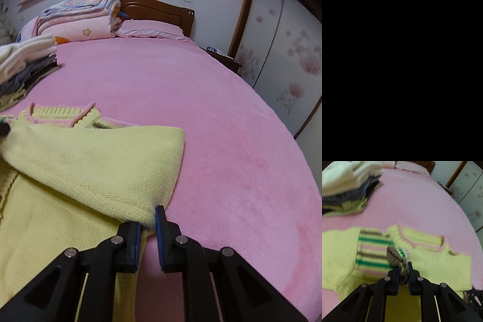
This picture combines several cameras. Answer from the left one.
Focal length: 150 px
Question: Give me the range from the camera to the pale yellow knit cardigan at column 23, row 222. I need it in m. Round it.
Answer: 0.08 m.

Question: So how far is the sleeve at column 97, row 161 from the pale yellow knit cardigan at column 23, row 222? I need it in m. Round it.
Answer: 0.10 m.

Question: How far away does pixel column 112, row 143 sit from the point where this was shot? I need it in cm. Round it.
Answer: 15 cm.

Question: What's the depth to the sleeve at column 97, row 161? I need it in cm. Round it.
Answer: 13 cm.

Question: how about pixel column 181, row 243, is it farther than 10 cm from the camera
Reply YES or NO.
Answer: NO.

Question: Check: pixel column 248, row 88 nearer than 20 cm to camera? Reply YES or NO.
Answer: NO.

